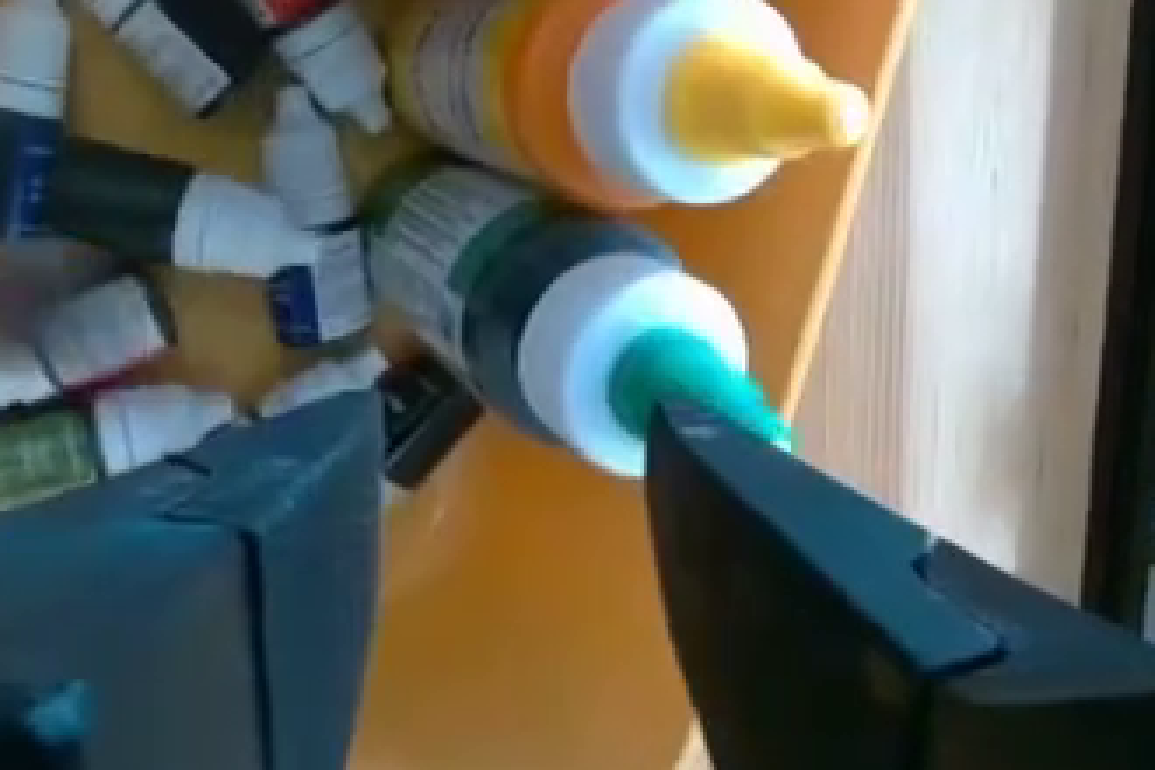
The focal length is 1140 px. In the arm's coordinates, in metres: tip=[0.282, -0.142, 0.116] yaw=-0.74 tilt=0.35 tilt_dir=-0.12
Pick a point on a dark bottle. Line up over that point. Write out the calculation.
Dark bottle: pixel (582, 330)
Going straight down, the gripper lands at: (328, 274)
Error right in the image ≈ 0.017 m
Error up in the image ≈ 0.003 m
Image right, in the arm's axes = (cos(yaw), sin(yaw)) = (cos(-0.74), sin(-0.74)) = (0.738, -0.674)
Image up, in the arm's axes = (-sin(yaw), cos(yaw)) = (0.674, 0.738)
Move = error right * image right + error up * image up = 0.017 * (0.738, -0.674) + 0.003 * (0.674, 0.738) = (0.015, -0.009) m
New position = tip + move = (0.282, -0.142) + (0.015, -0.009) = (0.297, -0.151) m
Length of the move = sqrt(0.015^2 + (-0.009)^2) = 0.017 m
Already lined up (within 0.02 m)? 0.017 < 0.02, so yes
